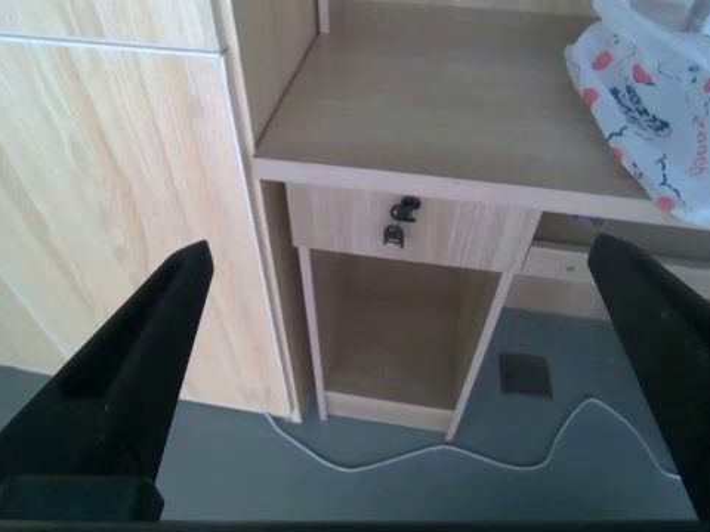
Which is at less depth: the shopping bag located at (687, 126) or the counter located at (443, 89)?
=> The shopping bag.
Which is at less depth: the point at (126, 138) or the point at (85, 288)?
=> The point at (126, 138).
Which is at less depth: the point at (709, 359) or the point at (272, 439)?
=> The point at (709, 359).
